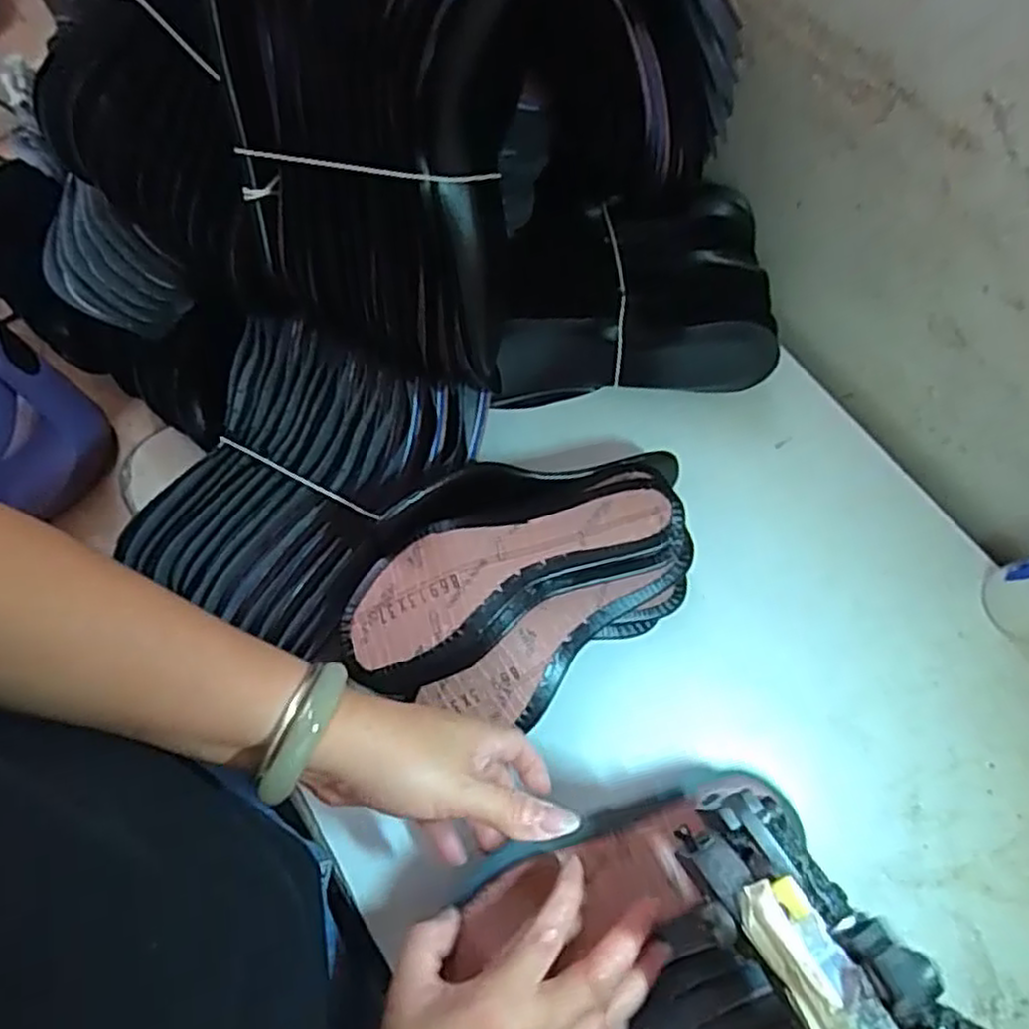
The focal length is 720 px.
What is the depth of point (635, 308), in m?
0.531
